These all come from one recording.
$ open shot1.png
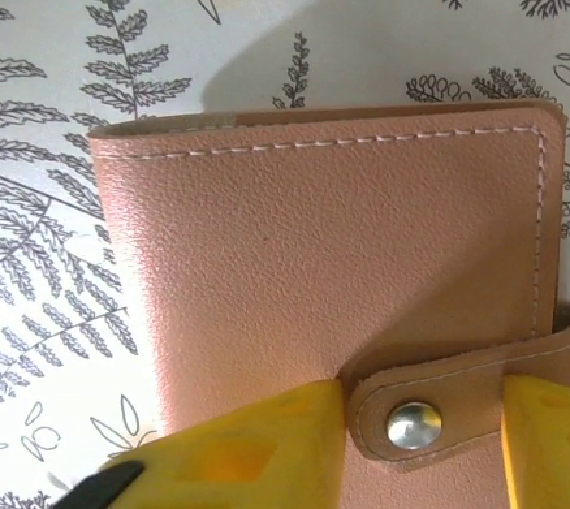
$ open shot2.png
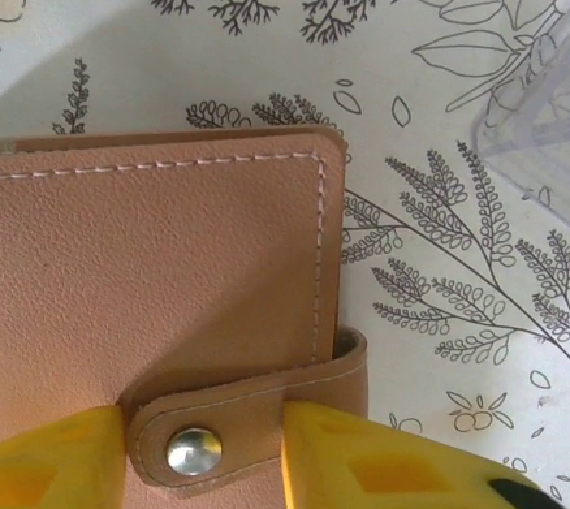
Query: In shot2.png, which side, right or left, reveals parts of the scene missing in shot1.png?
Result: right
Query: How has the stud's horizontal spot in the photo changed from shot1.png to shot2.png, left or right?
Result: left
